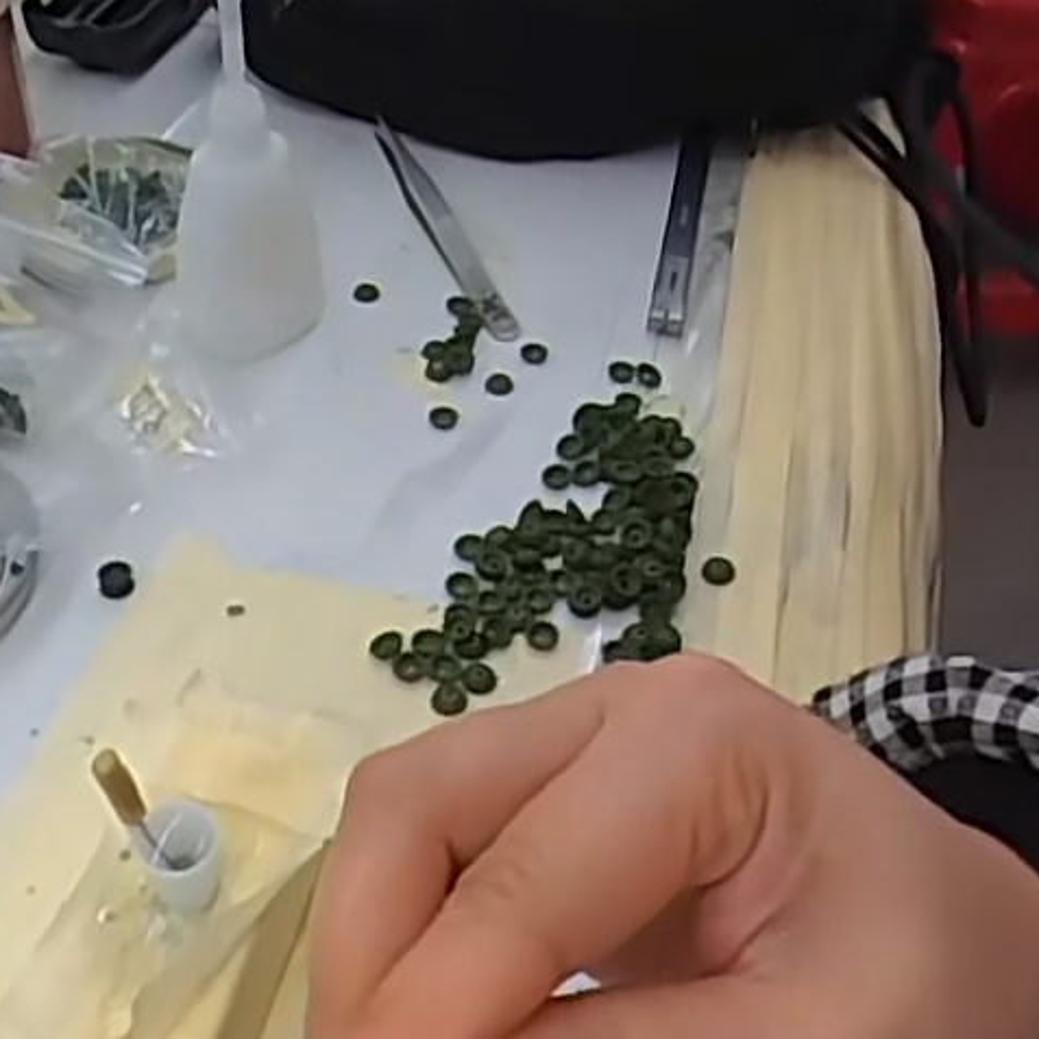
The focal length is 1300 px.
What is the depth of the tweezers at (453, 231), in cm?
44.7
